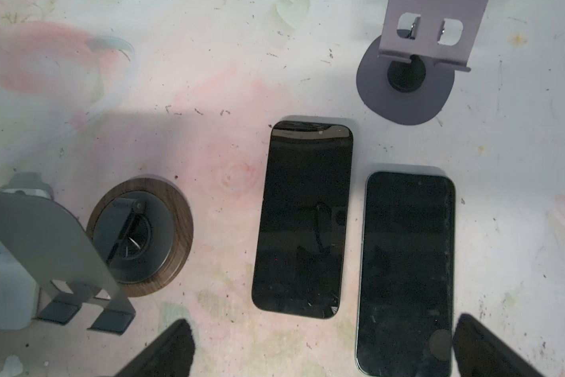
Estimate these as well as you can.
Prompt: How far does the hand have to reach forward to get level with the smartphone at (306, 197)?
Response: roughly 13.3 cm

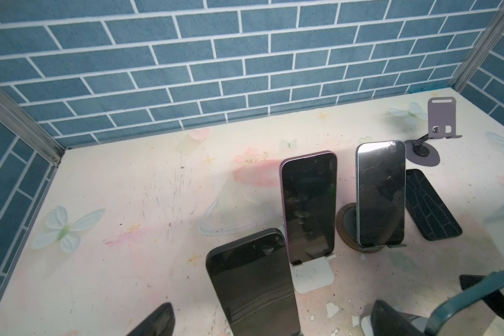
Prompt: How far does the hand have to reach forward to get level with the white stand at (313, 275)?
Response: roughly 16.2 cm

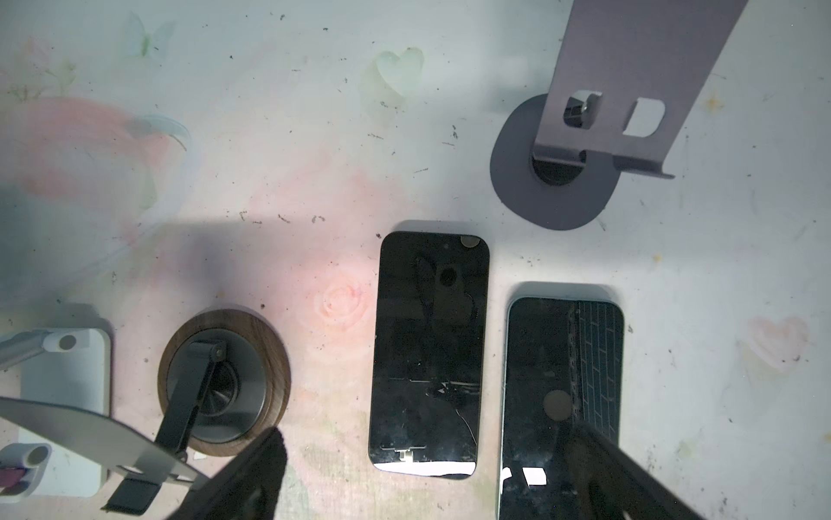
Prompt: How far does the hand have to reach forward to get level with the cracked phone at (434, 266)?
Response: roughly 11.3 cm

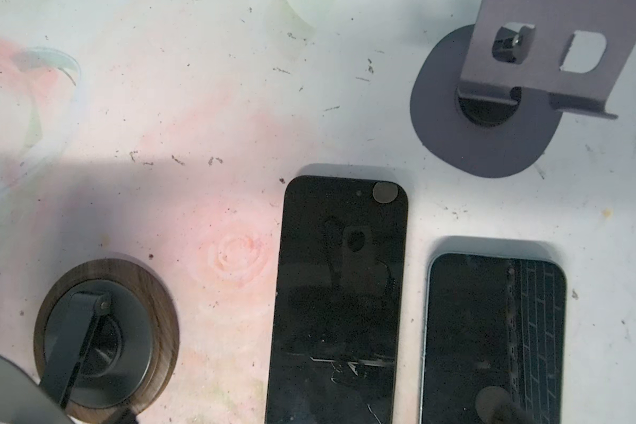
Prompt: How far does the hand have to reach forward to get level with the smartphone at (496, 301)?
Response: roughly 9.6 cm

